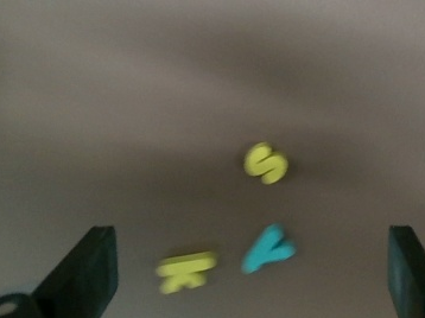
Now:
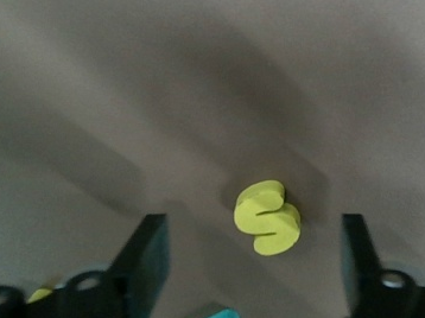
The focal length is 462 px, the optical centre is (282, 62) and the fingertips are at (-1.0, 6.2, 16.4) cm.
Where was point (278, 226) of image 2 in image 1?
[272, 164]
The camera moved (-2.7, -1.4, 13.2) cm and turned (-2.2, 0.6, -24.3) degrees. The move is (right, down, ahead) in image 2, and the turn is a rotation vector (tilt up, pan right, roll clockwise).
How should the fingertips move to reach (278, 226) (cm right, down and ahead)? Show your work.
In image 1: (272, 164)
Lens distortion: small
With the camera's turn undone = (272, 164) rotated by (2.2, -0.6, 24.3) degrees = (230, 132)
Shift in y = 132 - 226 = -94 px
Pixels from centre = 132 - 62 = 70 px
Depth = (focal length * move down - pixels from centre * move ahead) / shift = (462 * (-1.4) - 70 * 13.2) / (-94) = (-646.8 - 924) / (-94) = -1570.8 / (-94) = 16.7 cm
Right of the camera = (x - centre x) * depth / focal length = (278 - 282) * 16.7 / 462 = -0.1 cm
Down from the camera = (y - centre y) * depth / focal length = (226 - 62) * 16.7 / 462 = 5.9 cm
Offset = (right, down, depth) - fingertips = (-0.1, 5.9, 16.7) - (-1.0, 6.2, 16.4) = (0.9, -0.3, 0.3) cm
If I closed now, would that point be between the fingertips? yes
